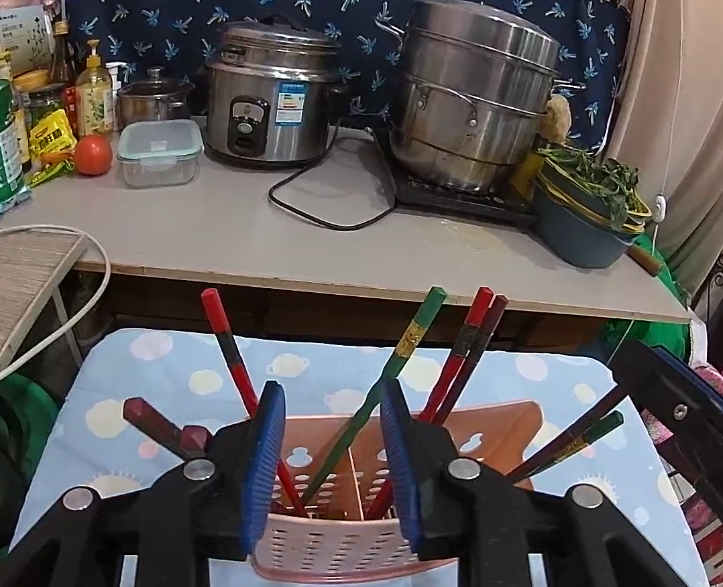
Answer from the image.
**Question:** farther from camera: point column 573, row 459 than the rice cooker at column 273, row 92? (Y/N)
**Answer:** N

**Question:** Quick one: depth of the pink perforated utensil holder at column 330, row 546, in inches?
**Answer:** I'd estimate 8 inches.

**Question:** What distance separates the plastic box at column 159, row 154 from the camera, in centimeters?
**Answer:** 56 centimeters, roughly.

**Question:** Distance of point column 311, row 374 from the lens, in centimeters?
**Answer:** Approximately 43 centimeters.

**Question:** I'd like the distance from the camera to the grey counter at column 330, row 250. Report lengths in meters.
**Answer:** Approximately 0.55 meters.

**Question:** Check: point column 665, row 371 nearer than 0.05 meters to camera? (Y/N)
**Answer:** N

